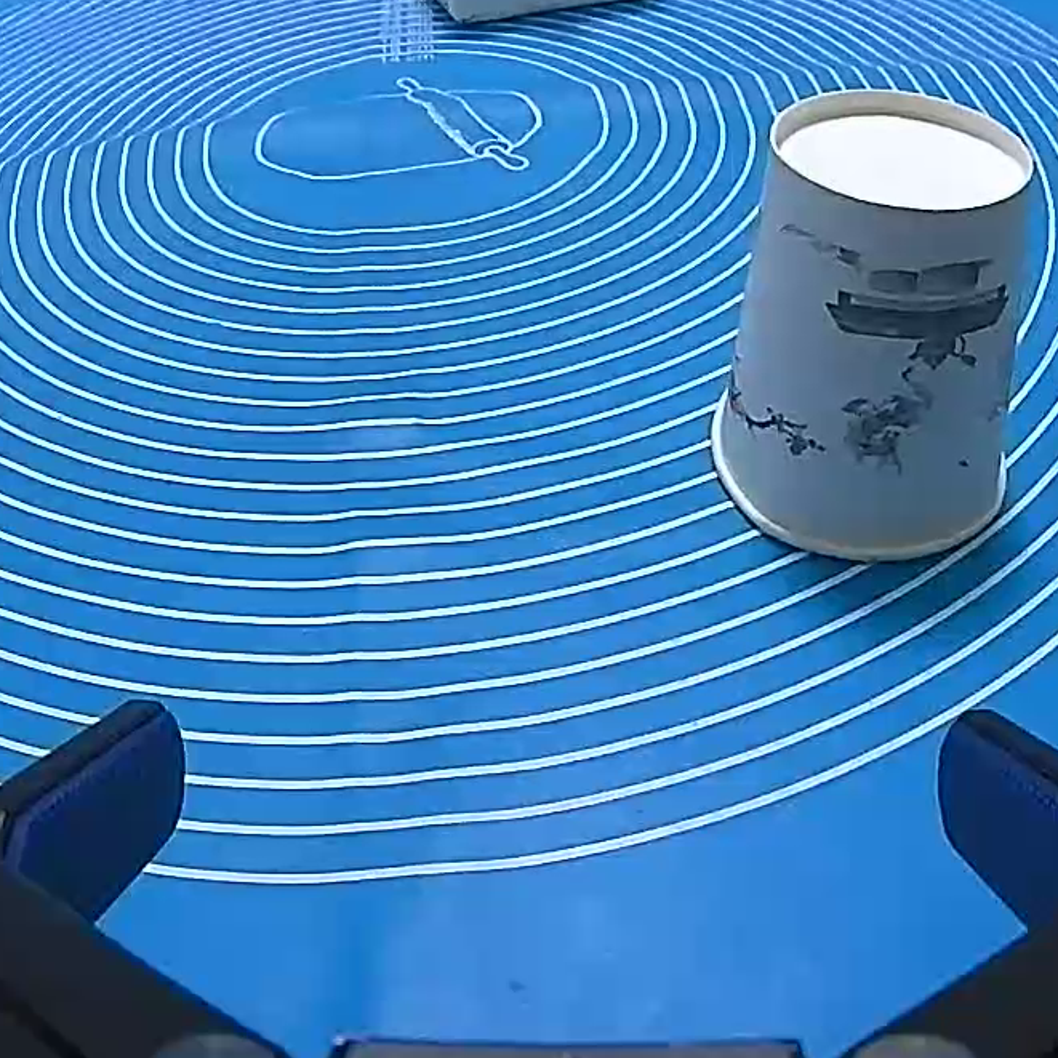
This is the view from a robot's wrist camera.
Q: Actual length of the white cup @ (873,332), please.
A: roughly 9.7 centimetres
Q: I'm about to grab the white cup @ (873,332). How wide is it?
A: roughly 5.4 centimetres
